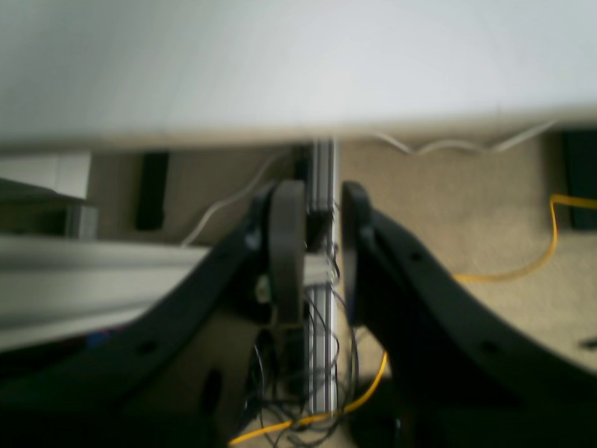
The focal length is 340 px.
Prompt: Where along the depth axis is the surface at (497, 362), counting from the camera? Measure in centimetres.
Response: 5.0 centimetres

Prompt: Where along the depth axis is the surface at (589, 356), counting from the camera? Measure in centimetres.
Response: 68.1 centimetres

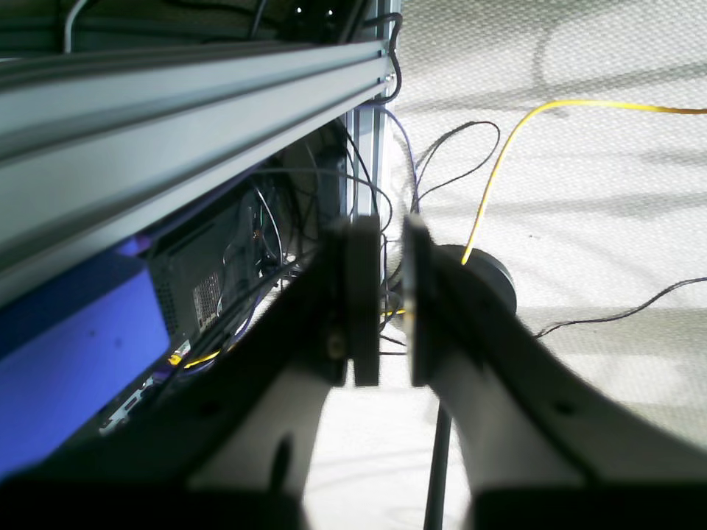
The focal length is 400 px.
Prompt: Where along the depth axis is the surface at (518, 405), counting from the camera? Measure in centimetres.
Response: 5.8 centimetres

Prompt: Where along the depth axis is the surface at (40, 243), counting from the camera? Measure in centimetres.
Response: 15.1 centimetres

